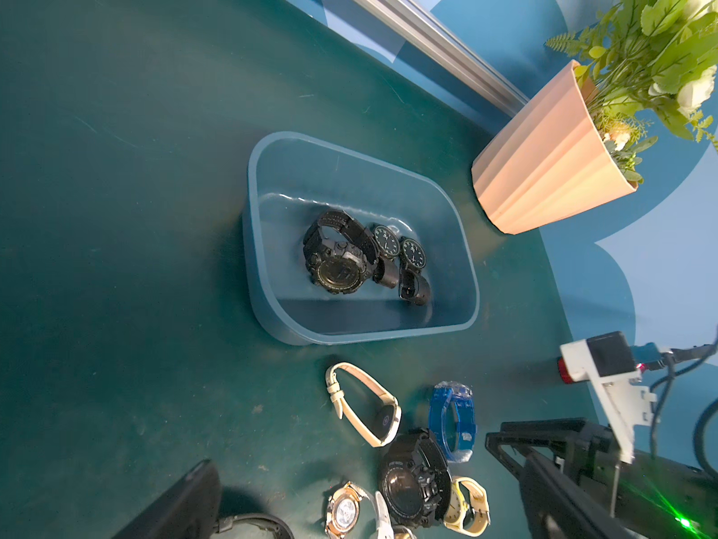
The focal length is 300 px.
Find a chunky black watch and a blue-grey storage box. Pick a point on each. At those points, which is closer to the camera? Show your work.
Chunky black watch: at (415, 481), depth ~ 24.3 cm
Blue-grey storage box: at (308, 176), depth ~ 28.2 cm
Compare the depths: 24.3 < 28.2
Answer: chunky black watch
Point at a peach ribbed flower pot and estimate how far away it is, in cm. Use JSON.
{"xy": [544, 171], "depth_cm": 43.5}
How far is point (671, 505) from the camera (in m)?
0.207
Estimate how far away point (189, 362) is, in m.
0.210
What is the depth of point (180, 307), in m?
0.216
